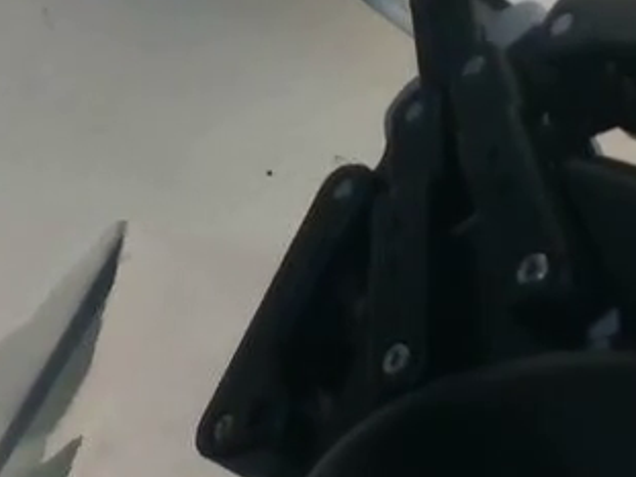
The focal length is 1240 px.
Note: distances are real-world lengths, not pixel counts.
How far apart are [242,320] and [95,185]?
4.27 inches

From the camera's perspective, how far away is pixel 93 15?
0.516 meters

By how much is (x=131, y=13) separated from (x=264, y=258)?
5.65 inches

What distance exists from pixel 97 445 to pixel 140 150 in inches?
6.32

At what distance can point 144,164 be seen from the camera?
558 millimetres

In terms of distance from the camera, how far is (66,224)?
560 millimetres

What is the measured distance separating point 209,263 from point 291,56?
109 mm

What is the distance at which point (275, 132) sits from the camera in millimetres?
572

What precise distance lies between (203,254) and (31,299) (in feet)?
0.269

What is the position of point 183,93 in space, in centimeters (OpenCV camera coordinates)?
(-6.0, -6.4, 54.7)

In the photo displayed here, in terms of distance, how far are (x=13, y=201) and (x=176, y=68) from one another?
3.66 inches

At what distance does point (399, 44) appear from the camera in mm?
569

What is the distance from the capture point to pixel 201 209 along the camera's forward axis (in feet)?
1.900

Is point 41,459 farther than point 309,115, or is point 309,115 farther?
point 41,459

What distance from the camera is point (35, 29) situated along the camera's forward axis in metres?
0.511

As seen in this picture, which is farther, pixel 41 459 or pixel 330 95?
pixel 41 459

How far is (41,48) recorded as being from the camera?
516 mm

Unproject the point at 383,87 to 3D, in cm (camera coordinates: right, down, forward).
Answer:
(3.1, -7.1, 57.8)

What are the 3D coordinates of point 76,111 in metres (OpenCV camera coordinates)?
(-0.104, -0.055, 0.535)

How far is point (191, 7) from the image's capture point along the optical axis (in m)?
0.528
